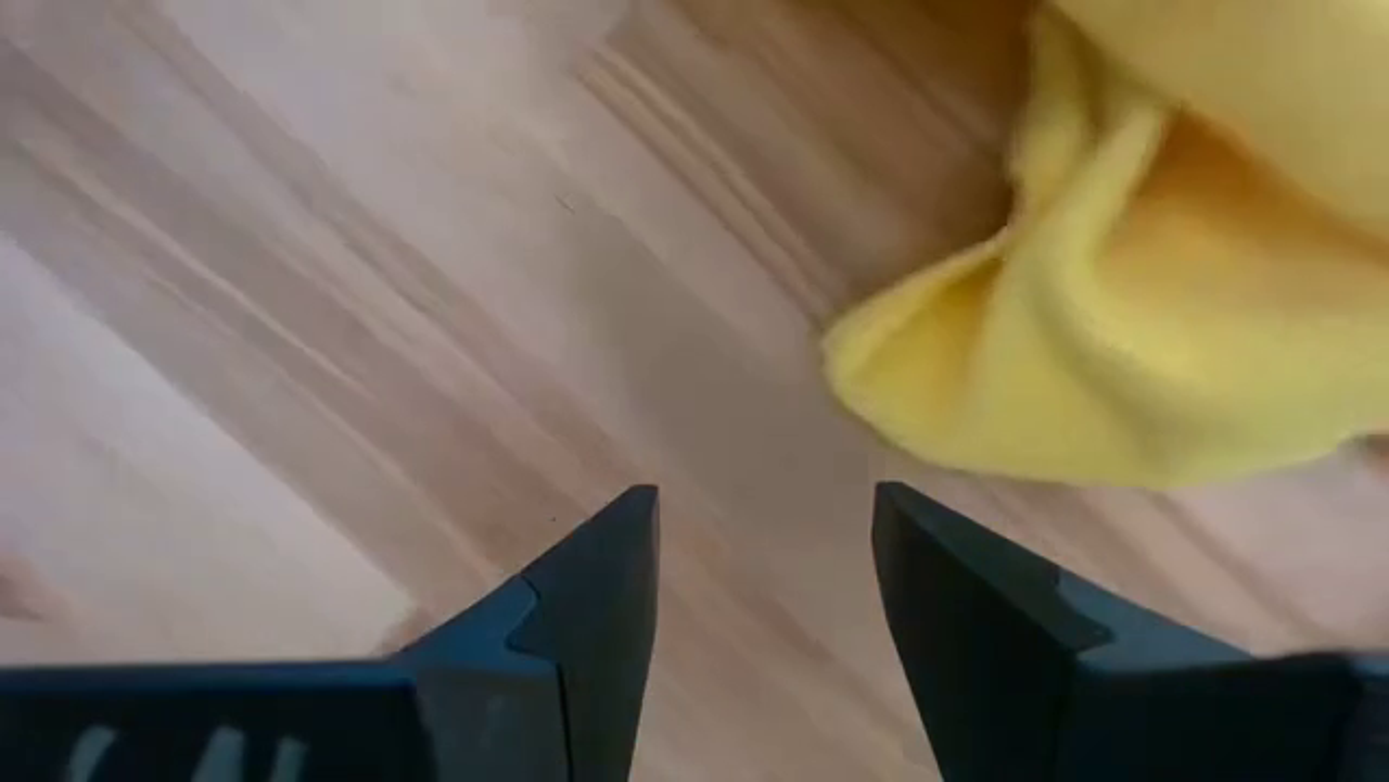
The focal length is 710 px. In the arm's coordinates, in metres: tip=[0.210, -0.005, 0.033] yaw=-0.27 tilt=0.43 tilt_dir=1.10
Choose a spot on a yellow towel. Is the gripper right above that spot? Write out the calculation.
Yellow towel: at (1153, 283)
Spot straight below the gripper: (733, 489)
Offset right in the image ≈ 0.070 m
Offset up in the image ≈ 0.039 m
Image right, in the arm's axes = (cos(yaw), sin(yaw)) = (cos(-0.27), sin(-0.27)) = (0.964, -0.267)
Image up, in the arm's axes = (-sin(yaw), cos(yaw)) = (0.267, 0.964)
Move = offset right · image right + offset up · image up = 0.070 · (0.964, -0.267) + 0.039 · (0.267, 0.964) = (0.078, 0.019) m
Goal = tip + move = (0.210, -0.005) + (0.078, 0.019) = (0.288, 0.014) m
Length of the move = √(0.078² + 0.019²) = 0.080 m
Lined up (within 0.02 m)? 0.080 ≥ 0.02, so no
